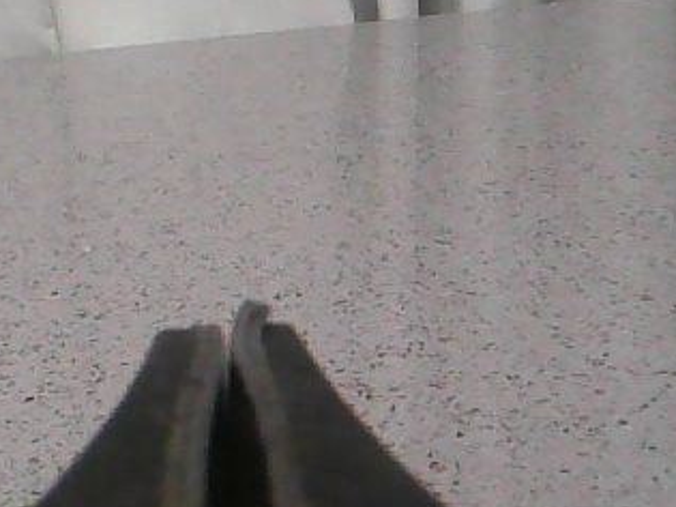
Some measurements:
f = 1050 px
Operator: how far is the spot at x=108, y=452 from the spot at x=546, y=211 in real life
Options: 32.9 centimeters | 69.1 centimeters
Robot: 32.9 centimeters
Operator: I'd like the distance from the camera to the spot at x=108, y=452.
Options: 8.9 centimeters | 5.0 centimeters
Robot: 8.9 centimeters
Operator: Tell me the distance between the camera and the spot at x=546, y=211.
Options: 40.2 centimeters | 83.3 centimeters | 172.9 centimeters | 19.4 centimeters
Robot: 40.2 centimeters
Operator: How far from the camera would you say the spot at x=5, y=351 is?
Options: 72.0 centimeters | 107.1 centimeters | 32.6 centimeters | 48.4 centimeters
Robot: 32.6 centimeters
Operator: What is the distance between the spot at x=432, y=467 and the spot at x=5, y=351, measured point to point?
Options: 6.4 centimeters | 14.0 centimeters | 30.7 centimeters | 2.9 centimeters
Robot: 14.0 centimeters
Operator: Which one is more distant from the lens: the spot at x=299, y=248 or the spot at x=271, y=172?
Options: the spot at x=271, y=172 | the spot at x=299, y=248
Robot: the spot at x=271, y=172
